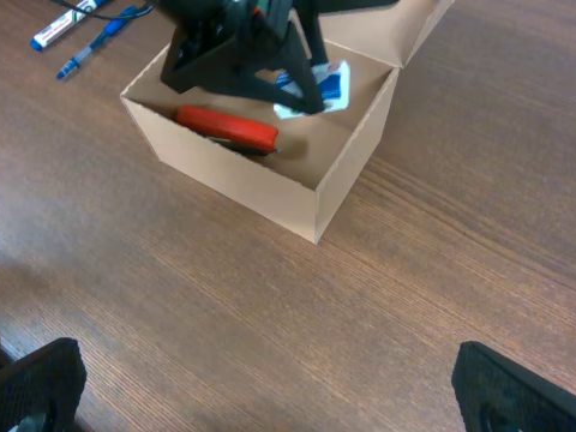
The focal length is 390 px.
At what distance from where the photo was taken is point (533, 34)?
17.92 inches

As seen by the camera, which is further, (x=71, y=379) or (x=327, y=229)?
(x=327, y=229)

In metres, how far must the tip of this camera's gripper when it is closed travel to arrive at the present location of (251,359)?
0.246

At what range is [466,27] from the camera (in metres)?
0.466

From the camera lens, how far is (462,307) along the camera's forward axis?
1.092 ft

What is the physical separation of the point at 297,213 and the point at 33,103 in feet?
1.215

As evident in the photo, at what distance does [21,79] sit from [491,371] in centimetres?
58.4

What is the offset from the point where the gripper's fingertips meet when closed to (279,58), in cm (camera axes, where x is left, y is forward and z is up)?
(0.0, 10.8, 11.7)

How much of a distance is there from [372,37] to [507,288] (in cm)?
24.2

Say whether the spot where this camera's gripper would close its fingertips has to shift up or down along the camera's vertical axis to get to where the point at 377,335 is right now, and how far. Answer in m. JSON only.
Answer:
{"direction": "down", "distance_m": 0.065}

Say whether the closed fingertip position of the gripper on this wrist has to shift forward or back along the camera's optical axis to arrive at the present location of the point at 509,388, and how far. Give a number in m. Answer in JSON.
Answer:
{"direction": "back", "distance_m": 0.019}

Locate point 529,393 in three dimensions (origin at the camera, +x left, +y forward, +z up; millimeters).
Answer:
(-43, 71, -31)

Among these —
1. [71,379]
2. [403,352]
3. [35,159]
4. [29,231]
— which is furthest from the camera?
[35,159]

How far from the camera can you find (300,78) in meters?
0.228

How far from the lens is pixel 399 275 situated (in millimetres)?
347

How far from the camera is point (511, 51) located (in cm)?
44.7

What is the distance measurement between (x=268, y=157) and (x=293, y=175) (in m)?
0.034

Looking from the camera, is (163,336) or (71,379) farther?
(163,336)

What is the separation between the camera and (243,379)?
1.045 feet

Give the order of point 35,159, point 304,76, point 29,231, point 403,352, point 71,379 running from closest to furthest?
point 71,379, point 304,76, point 403,352, point 29,231, point 35,159

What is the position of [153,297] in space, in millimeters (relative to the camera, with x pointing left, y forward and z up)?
(124, 351, -74)

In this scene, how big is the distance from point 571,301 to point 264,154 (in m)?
0.301

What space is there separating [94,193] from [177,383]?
21.3 cm

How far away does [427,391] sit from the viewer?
1.010 feet

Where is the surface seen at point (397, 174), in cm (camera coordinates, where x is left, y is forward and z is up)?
(-10.8, 38.9, 4.1)

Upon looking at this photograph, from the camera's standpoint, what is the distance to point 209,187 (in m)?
0.395

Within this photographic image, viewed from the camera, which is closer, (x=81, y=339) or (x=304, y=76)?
(x=304, y=76)
